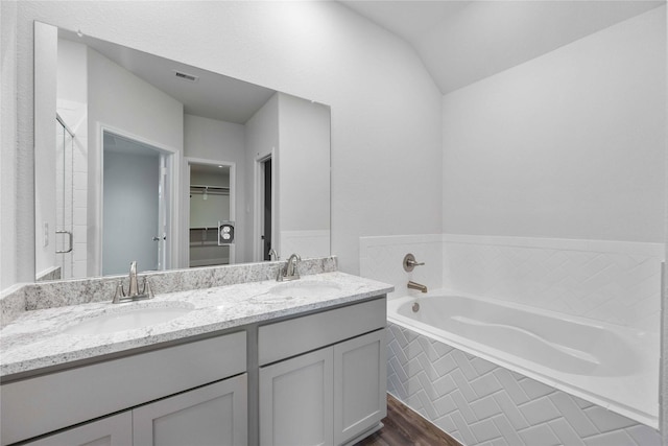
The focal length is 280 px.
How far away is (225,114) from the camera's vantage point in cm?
162

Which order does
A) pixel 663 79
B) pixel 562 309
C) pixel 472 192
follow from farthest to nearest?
pixel 472 192 > pixel 562 309 > pixel 663 79

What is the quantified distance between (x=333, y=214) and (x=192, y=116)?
1.04m

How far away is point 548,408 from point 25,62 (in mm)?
2586

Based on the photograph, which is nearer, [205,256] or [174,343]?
[174,343]

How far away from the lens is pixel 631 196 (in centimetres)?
171

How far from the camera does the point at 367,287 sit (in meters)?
1.51

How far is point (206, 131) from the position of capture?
5.15 ft

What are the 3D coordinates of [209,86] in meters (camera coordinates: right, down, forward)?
(-0.68, -0.75, 1.55)

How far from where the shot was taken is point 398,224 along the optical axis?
2.41 metres

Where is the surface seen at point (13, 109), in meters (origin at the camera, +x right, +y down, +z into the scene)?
(-1.21, -0.43, 1.06)

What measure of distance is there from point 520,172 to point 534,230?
0.46 metres

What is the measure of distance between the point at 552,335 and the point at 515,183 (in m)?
1.13

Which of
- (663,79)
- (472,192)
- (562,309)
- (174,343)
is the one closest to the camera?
(174,343)

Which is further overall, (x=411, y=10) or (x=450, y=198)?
(x=450, y=198)

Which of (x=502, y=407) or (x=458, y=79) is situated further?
(x=458, y=79)

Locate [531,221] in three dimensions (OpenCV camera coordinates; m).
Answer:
(1.50, -0.01, 2.15)

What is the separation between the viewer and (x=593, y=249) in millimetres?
1847

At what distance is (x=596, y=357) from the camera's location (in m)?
1.72

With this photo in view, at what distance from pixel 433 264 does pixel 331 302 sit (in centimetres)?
168

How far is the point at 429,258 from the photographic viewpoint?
2.64 metres

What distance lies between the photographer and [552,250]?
203 cm

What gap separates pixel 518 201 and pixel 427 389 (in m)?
1.56
